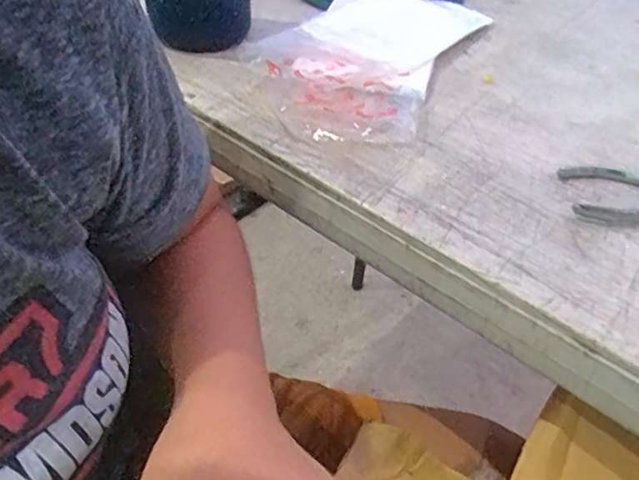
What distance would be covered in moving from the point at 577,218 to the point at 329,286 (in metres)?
0.92

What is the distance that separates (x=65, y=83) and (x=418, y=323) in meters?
1.07

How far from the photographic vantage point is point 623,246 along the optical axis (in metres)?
0.36

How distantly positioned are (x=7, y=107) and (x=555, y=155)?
0.36 m

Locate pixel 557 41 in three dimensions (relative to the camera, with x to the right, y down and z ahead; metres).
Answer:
(0.239, -0.200, 0.579)

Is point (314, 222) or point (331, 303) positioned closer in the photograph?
point (314, 222)

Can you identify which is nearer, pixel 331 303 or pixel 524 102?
pixel 524 102

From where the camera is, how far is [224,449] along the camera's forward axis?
21.9 centimetres

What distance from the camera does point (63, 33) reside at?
0.21 meters

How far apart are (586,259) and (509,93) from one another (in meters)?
0.19

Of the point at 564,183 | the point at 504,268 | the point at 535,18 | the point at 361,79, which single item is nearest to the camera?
the point at 504,268

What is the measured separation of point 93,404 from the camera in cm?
25.5

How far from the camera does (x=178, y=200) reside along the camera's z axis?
30.6 centimetres

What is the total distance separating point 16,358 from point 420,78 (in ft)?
1.23

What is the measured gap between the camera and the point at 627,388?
0.31m

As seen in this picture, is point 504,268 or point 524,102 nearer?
point 504,268

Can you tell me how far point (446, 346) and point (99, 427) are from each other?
1.01 metres

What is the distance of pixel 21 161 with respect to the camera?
20.1 centimetres

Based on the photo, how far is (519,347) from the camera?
0.35 meters

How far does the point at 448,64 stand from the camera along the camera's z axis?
0.51 m

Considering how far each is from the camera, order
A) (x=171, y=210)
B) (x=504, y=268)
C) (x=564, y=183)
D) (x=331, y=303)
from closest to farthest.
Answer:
1. (x=171, y=210)
2. (x=504, y=268)
3. (x=564, y=183)
4. (x=331, y=303)

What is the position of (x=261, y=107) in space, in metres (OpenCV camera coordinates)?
(-0.046, -0.105, 0.458)

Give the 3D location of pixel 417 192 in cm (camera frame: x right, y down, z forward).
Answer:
(6.6, -3.2, 39.1)
